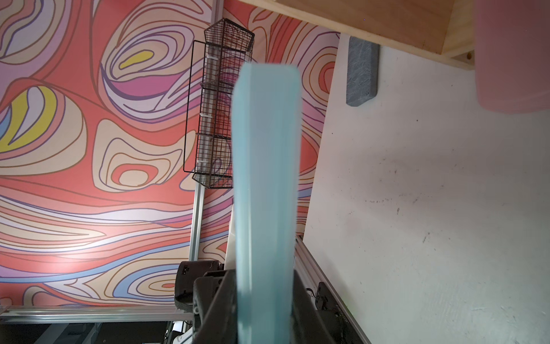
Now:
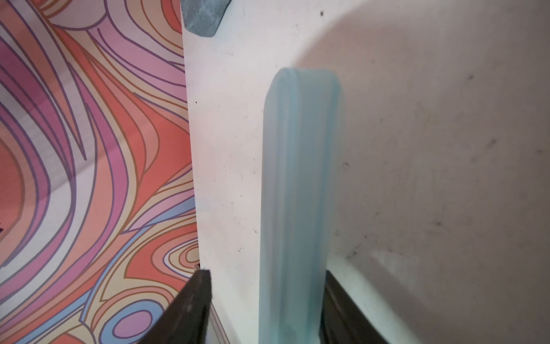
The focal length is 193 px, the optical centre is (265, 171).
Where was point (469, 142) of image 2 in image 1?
[450, 163]
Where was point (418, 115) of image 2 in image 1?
[440, 155]
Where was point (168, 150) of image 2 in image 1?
[302, 157]
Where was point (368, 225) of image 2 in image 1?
[422, 187]
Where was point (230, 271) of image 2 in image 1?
[339, 226]
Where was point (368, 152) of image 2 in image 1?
[425, 165]
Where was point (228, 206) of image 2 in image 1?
[347, 190]
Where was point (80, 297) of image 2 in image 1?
hidden
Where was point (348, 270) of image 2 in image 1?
[412, 205]
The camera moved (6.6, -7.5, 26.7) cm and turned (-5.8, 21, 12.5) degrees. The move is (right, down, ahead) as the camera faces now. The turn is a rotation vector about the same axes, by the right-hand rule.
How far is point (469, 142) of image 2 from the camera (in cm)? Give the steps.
Match in image 1: (450, 163)
Lens distortion: small
With the camera's turn undone = (450, 163) rotated by (5.8, -21, -12.5) degrees = (342, 122)
Parallax in x = 342 - 469 = -127 px
Pixels from centre = 342 - 265 = 77 px
Depth = (focal length × move right - pixels from centre × move ahead) / parallax = (193 × 6.6 - 77 × 26.7) / (-127) = (1273.8 - 2055.9) / (-127) = -782.1 / (-127) = 6.2 cm
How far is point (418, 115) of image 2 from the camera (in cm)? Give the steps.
Match in image 1: (440, 155)
Lens distortion: small
With the camera's turn undone = (440, 155) rotated by (5.8, -21, -12.5) degrees = (335, 116)
Parallax in x = 335 - 418 = -83 px
Pixels from centre = 335 - 265 = 70 px
Depth = (focal length × move right - pixels from centre × move ahead) / parallax = (193 × 6.6 - 70 × 26.7) / (-83) = (1273.8 - 1869) / (-83) = -595.2 / (-83) = 7.2 cm
